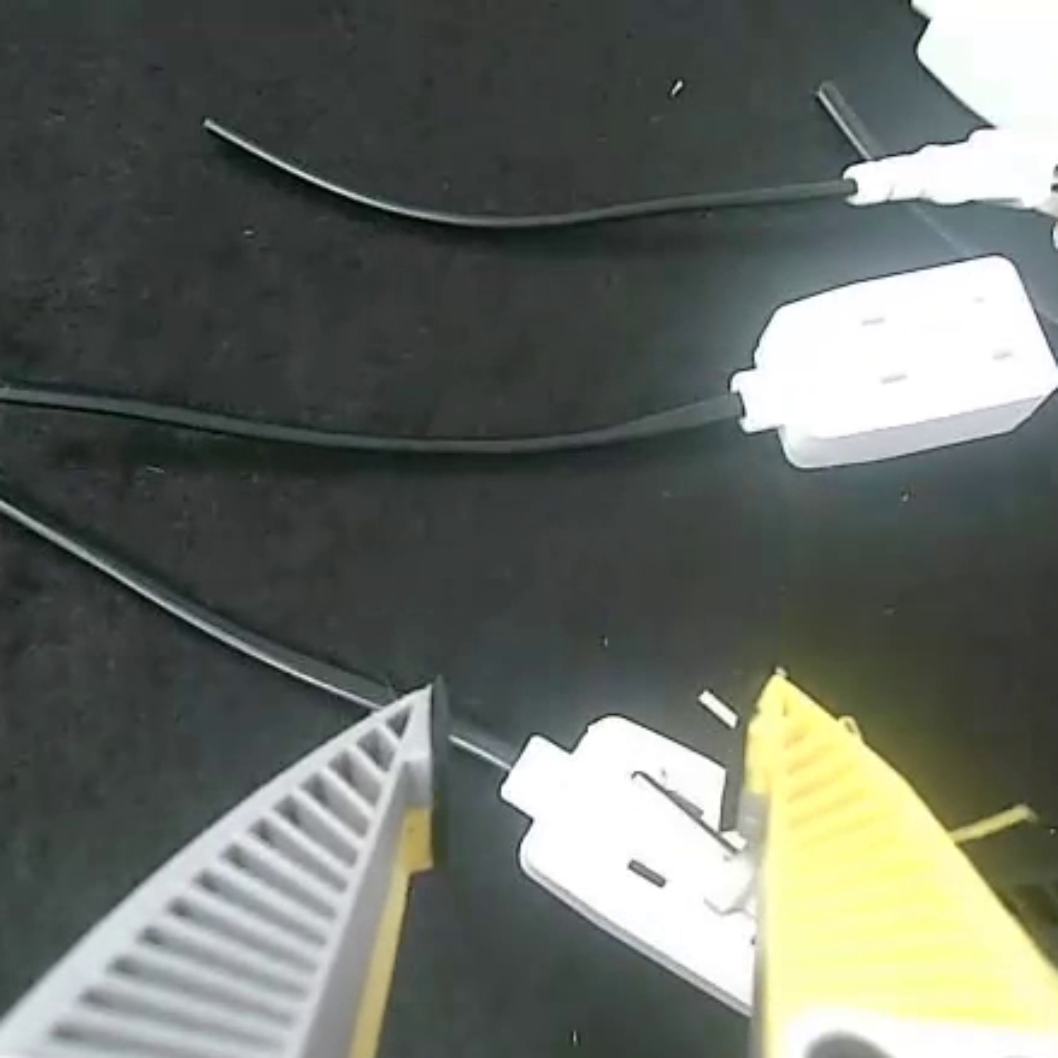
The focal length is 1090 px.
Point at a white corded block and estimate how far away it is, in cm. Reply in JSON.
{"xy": [929, 360], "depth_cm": 19.8}
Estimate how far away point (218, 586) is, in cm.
18.7
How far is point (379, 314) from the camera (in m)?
0.207
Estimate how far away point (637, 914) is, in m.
0.164
